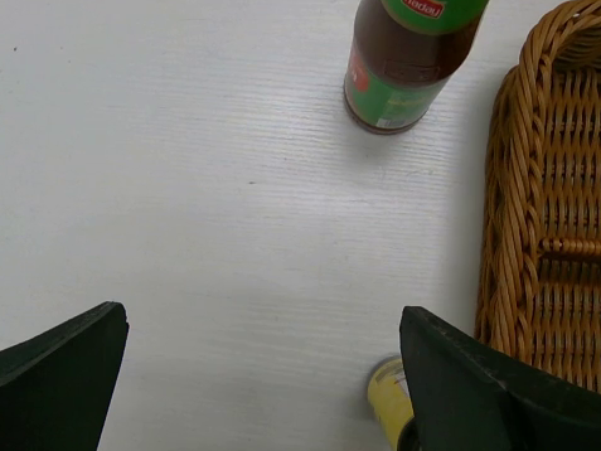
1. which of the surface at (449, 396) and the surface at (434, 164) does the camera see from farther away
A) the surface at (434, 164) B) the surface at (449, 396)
A
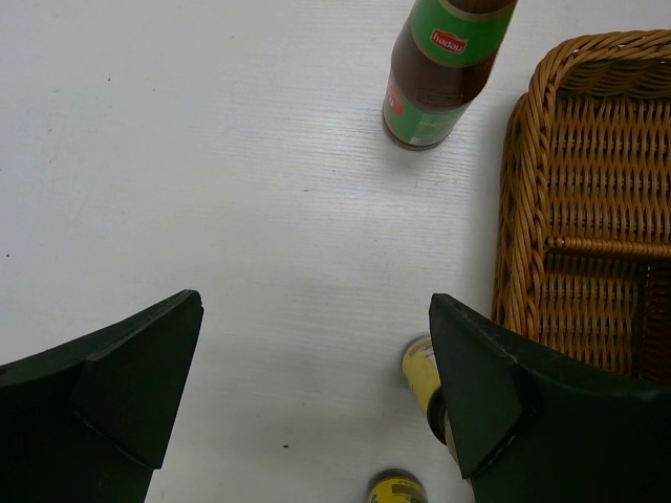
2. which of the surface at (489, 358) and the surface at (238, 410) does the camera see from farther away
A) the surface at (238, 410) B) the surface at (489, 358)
A
